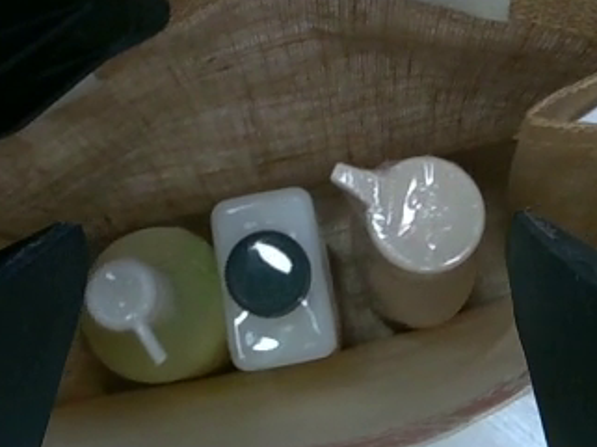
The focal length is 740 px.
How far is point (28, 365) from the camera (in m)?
0.119
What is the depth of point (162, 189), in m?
0.399
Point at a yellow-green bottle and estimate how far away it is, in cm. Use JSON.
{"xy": [155, 310], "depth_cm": 30.7}
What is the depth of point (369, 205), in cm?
29.2
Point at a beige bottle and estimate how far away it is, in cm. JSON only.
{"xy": [421, 226], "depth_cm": 28.9}
